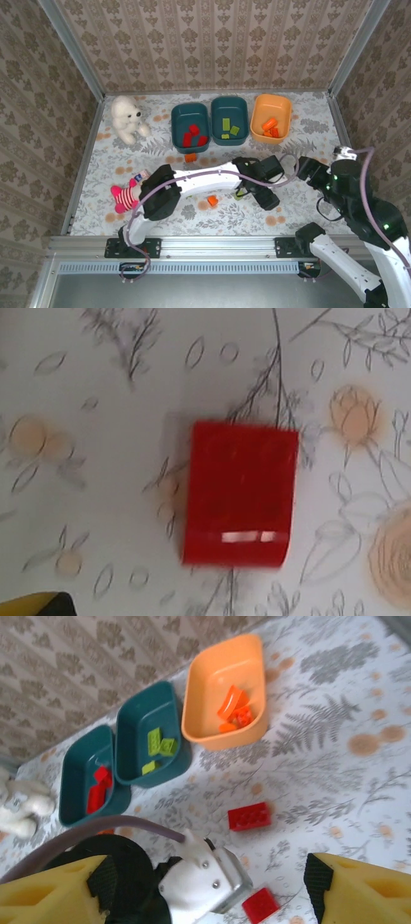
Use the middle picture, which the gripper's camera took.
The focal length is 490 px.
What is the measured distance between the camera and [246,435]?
0.145 meters

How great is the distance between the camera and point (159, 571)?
0.165 metres

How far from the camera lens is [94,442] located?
0.525 feet

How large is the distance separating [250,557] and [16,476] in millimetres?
77

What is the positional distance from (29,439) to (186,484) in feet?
0.168

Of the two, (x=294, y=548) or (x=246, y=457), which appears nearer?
(x=246, y=457)

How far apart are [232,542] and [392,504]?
62 mm

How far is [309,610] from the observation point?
170 mm

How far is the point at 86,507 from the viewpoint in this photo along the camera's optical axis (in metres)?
0.162

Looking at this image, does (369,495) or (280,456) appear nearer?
(280,456)

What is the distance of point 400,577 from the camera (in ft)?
0.562

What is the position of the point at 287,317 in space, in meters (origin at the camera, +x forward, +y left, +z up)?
(0.161, -0.028, 0.048)

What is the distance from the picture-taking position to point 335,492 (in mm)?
167

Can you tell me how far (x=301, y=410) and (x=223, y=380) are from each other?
0.028 m

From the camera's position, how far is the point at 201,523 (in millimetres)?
146

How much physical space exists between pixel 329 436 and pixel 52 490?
0.304 feet

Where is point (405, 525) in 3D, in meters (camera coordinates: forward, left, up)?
(0.170, -0.071, -0.023)

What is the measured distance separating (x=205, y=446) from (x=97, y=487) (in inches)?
1.59

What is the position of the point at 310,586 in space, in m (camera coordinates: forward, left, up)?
(0.169, -0.036, -0.043)

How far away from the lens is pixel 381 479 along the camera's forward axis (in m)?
0.168

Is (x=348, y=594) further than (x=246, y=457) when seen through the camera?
Yes
